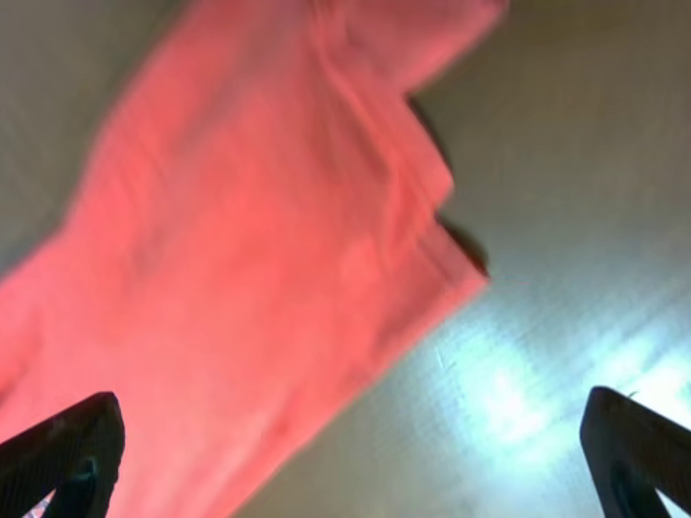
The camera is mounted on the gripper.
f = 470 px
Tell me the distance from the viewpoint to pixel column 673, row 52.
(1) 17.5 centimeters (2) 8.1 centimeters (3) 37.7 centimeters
(1) 17.5 centimeters
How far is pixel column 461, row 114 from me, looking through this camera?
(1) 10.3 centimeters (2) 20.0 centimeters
(2) 20.0 centimeters
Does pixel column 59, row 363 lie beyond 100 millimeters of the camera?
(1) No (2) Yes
(2) Yes
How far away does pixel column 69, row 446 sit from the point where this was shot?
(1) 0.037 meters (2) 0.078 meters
(2) 0.078 meters
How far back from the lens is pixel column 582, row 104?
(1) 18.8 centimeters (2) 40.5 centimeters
(1) 18.8 centimeters
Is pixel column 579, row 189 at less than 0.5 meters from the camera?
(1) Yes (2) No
(1) Yes
